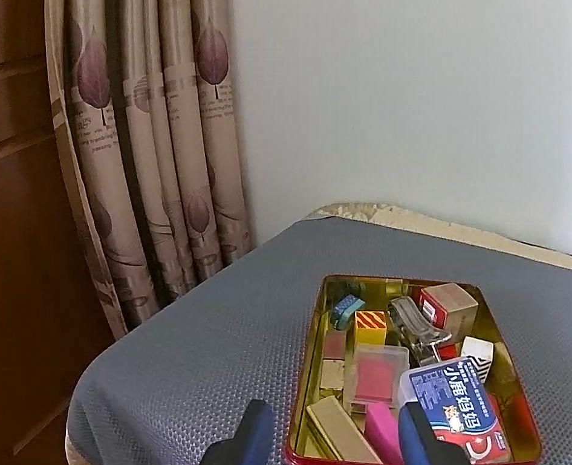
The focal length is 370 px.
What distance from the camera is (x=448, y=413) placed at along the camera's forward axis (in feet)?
0.698

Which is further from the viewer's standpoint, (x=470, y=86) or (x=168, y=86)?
(x=168, y=86)

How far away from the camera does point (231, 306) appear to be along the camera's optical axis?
0.460 meters

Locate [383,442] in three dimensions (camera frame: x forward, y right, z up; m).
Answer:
(0.224, 0.067, -0.146)

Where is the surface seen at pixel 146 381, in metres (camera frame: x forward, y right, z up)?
(0.343, -0.150, -0.146)

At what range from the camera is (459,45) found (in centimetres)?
55.1

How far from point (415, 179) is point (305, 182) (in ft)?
0.848

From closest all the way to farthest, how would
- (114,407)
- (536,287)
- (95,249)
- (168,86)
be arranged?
(114,407), (536,287), (95,249), (168,86)

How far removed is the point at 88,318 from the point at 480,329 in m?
0.858

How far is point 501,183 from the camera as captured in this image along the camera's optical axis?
0.594 metres

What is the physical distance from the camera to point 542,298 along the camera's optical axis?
0.419 meters

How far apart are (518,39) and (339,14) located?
0.341 meters

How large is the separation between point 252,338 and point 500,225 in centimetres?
51.4

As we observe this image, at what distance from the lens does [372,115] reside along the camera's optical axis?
2.298 ft

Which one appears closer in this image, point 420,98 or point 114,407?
point 114,407

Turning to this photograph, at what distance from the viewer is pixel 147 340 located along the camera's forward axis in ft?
1.329

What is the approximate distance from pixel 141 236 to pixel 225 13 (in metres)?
0.554

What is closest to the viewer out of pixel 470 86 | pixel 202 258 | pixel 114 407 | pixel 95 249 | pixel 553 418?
pixel 553 418

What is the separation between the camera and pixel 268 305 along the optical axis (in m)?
0.457

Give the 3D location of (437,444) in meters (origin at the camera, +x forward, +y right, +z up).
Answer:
(0.078, 0.039, -0.054)

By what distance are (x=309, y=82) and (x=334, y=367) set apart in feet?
2.049

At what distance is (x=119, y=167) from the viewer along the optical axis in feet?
2.248
